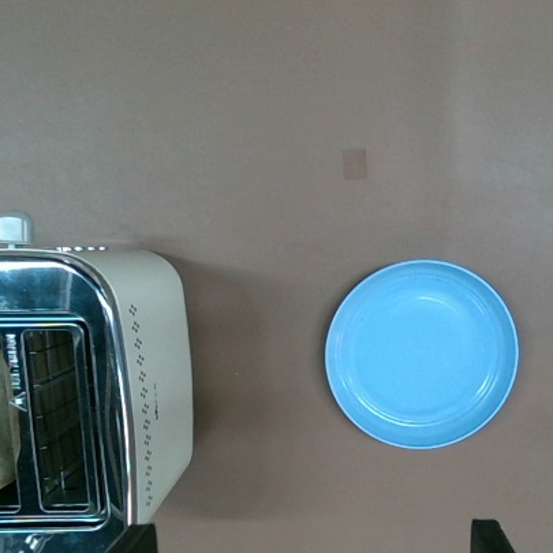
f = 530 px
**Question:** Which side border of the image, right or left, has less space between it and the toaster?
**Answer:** left

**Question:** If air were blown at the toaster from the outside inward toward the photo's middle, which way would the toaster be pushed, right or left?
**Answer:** right

